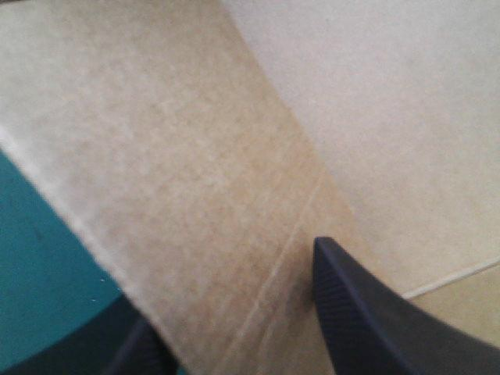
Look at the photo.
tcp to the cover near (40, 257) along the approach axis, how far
96 millimeters

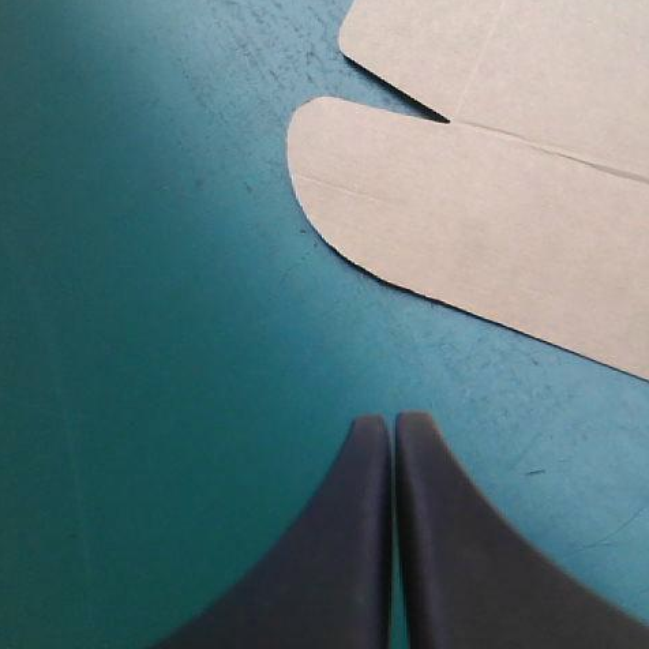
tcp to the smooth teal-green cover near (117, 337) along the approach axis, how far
256 millimeters

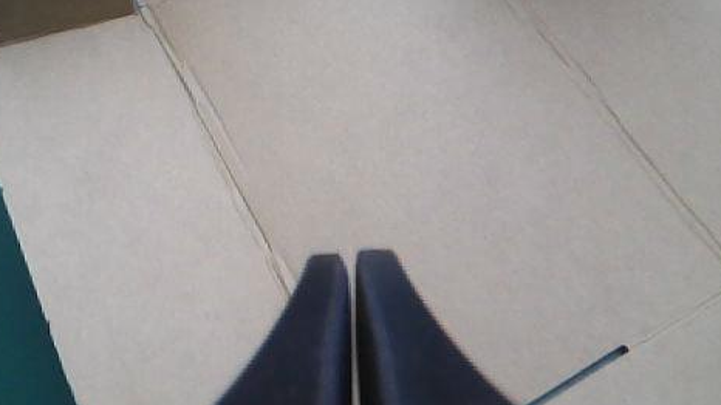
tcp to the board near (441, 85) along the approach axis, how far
288 millimeters

